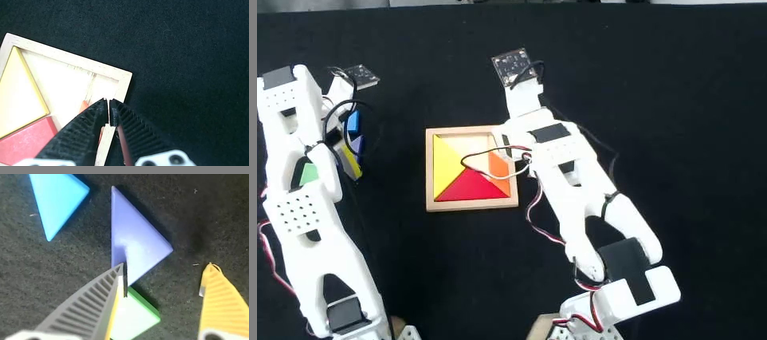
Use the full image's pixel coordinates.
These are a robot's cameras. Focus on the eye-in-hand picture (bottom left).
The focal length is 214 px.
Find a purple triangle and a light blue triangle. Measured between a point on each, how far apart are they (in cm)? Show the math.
Purple triangle: at (134, 242), depth ≈ 11.2 cm
Light blue triangle: at (53, 186), depth ≈ 9.7 cm
Difference across the image ≈ 4.4 cm
Depth difference = 11.2 − 9.7 = 1.5 cm
Straight-line distance = √(difference across the image² + depth difference²) = √(4.4² + 1.5²) = 4.6 cm
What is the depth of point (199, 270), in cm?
12.9
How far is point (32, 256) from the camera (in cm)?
12.0
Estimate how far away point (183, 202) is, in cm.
10.9
